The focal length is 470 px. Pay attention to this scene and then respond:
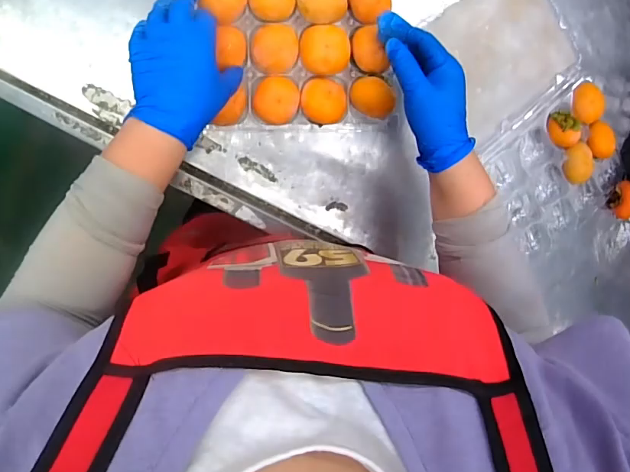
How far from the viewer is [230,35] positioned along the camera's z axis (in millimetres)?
432

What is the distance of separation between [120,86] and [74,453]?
1.313 feet

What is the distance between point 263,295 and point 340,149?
0.30 m

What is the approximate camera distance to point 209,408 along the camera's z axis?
0.679 ft

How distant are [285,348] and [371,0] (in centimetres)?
36.9

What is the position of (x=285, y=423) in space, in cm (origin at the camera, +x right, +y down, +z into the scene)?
(-0.9, 9.0, 21.5)

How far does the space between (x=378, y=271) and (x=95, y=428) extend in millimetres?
190

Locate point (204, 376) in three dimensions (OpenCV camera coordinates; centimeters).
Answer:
(-4.9, 6.8, 21.5)

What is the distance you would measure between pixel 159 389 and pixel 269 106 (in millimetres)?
327

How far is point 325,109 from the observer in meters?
0.48

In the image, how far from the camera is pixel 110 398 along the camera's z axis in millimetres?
201

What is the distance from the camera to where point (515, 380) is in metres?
0.24

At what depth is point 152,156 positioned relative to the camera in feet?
1.14

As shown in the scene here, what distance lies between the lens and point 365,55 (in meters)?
0.46

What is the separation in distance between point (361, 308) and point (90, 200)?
0.727ft

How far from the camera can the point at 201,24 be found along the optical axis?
1.255ft

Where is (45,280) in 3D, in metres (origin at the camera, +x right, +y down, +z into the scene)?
(-0.206, 0.041, 0.324)

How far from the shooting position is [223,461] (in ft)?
0.63
